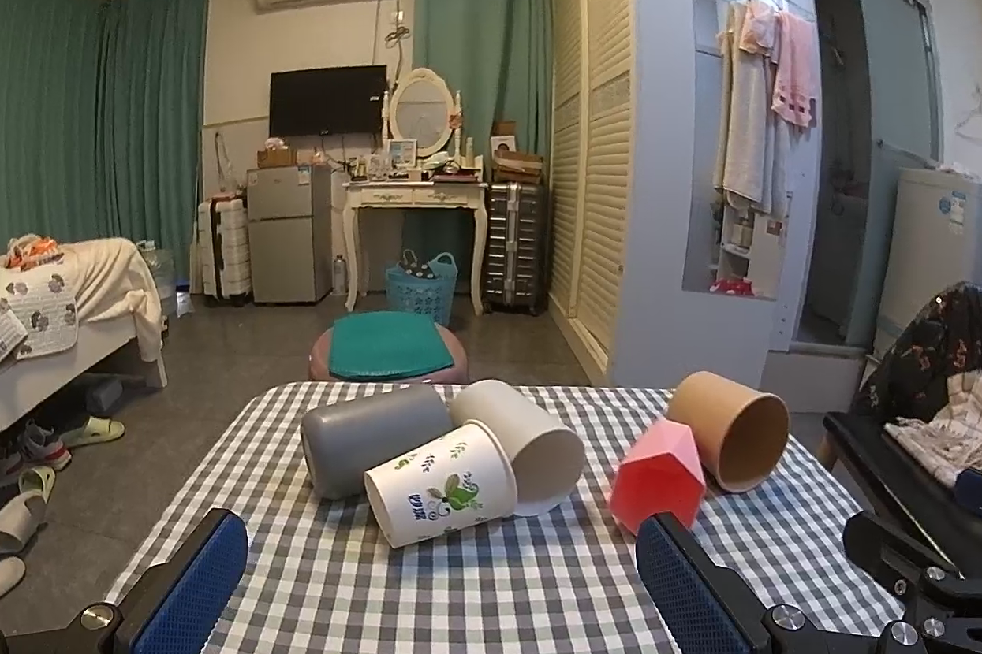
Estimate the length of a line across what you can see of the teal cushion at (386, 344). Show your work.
Physical size ~ 18.6 cm
Edge pixels: (330, 348), (443, 341)
Apparent size = sqrt((443 - 330)**2 + (348 - 341)**2) = 113 px
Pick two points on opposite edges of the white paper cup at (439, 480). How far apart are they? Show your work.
Physical size ~ 5.8 cm
Edge pixels: (428, 443), (454, 530)
Apparent size = sqrt((454 - 428)**2 + (530 - 443)**2) = 91 px
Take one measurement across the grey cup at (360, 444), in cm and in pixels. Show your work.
Physical size ~ 10.7 cm
Edge pixels: (306, 459), (451, 420)
Apparent size = sqrt((451 - 306)**2 + (459 - 420)**2) = 150 px
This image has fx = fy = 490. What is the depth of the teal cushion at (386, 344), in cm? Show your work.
Distance from the camera = focal length * physical size / apparent size = 490 * 18.6 / 113 = 80.7 cm
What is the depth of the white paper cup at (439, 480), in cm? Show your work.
Distance from the camera = focal length * physical size / apparent size = 490 * 5.8 / 91 = 31.2 cm
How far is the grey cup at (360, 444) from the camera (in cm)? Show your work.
Distance from the camera = focal length * physical size / apparent size = 490 * 10.7 / 150 = 35.0 cm
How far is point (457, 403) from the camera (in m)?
0.38
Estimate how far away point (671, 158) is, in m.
1.23
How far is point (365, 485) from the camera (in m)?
0.34
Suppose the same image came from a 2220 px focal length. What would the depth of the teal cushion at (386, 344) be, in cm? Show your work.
Distance from the camera = focal length * physical size / apparent size = 2220 * 18.6 / 113 = 365.4 cm
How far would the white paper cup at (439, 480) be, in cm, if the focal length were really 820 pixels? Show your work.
Distance from the camera = focal length * physical size / apparent size = 820 * 5.8 / 91 = 52.3 cm
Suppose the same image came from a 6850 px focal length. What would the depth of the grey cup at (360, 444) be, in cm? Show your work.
Distance from the camera = focal length * physical size / apparent size = 6850 * 10.7 / 150 = 488.6 cm
